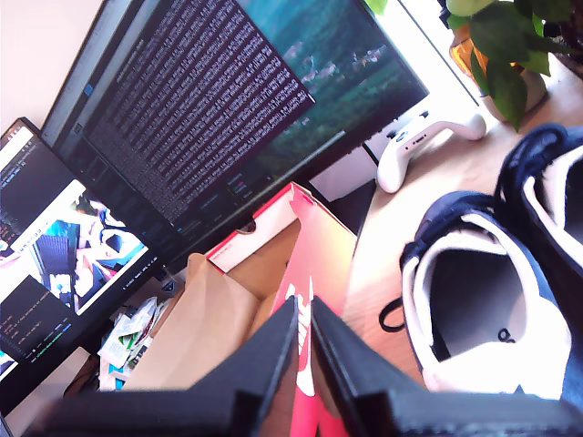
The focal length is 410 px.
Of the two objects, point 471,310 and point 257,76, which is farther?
point 257,76

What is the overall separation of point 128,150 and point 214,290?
250 millimetres

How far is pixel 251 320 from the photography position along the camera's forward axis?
1.992 ft

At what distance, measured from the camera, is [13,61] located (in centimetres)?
65.4

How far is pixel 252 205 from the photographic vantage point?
586mm

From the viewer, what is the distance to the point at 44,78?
66.1cm

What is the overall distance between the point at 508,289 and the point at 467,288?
0.035 metres

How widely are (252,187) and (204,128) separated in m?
0.099

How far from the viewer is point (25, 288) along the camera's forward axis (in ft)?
2.763

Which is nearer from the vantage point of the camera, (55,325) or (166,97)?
(166,97)

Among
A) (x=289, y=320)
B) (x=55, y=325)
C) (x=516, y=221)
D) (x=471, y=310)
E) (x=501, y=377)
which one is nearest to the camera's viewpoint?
(x=289, y=320)

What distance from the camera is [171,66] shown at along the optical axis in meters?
0.510

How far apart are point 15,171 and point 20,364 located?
1.507 ft

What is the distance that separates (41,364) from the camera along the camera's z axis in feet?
3.028

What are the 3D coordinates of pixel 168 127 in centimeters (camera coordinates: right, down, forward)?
(-17.6, -12.4, 56.8)

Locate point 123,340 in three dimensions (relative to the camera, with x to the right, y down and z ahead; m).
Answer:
(-0.344, 0.242, 0.828)

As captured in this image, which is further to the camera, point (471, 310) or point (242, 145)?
point (242, 145)

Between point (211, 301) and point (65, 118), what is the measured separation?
371 mm

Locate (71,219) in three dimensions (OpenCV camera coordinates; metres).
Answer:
(-0.423, 0.002, 0.784)

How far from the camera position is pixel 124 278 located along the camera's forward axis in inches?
33.14

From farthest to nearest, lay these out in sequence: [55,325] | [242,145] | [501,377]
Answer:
[55,325]
[242,145]
[501,377]

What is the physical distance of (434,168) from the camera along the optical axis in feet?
1.790

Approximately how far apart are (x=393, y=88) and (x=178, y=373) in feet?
1.394
